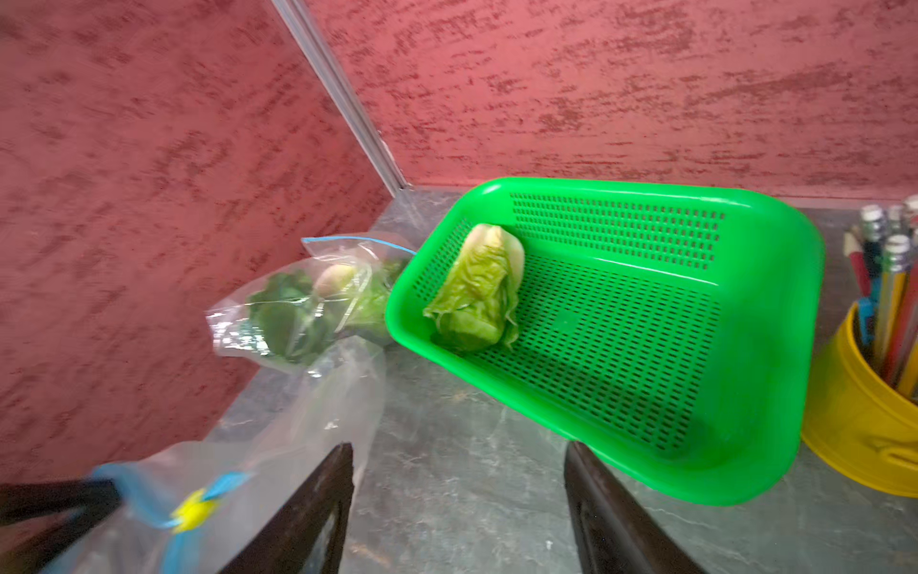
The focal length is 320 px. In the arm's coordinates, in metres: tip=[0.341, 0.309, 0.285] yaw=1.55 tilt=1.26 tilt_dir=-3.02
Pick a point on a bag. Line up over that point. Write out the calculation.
Bag: at (320, 302)
Going straight down, the gripper lands at: (583, 564)
Gap right in the image ≈ -0.233 m
Gap up in the image ≈ 0.228 m
Image right, in the arm's axes = (cos(yaw), sin(yaw)) = (cos(1.55), sin(1.55)) = (0.021, 1.000)
Image up, in the arm's axes = (-sin(yaw), cos(yaw)) = (-1.000, 0.021)
Move = gap right × image right + gap up × image up = -0.233 × (0.021, 1.000) + 0.228 × (-1.000, 0.021) = (-0.233, -0.228) m
New position = tip + move = (0.341, 0.309) + (-0.233, -0.228) = (0.108, 0.081) m
Distance to move = √((-0.233)² + (-0.228)²) = 0.326 m
Lined up already (within 0.02 m)? 0.326 ≥ 0.02, so no
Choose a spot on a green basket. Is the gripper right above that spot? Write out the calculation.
Green basket: at (658, 359)
Going straight down, the gripper lands at: (583, 564)
Gap right in the image ≈ 0.115 m
Gap up in the image ≈ 0.150 m
Image right, in the arm's axes = (cos(yaw), sin(yaw)) = (cos(1.55), sin(1.55)) = (0.021, 1.000)
Image up, in the arm's axes = (-sin(yaw), cos(yaw)) = (-1.000, 0.021)
Move = gap right × image right + gap up × image up = 0.115 × (0.021, 1.000) + 0.150 × (-1.000, 0.021) = (-0.148, 0.118) m
New position = tip + move = (0.341, 0.309) + (-0.148, 0.118) = (0.193, 0.427) m
Distance to move = √((-0.148)² + 0.118²) = 0.189 m
Lined up (within 0.02 m)? 0.189 ≥ 0.02, so no
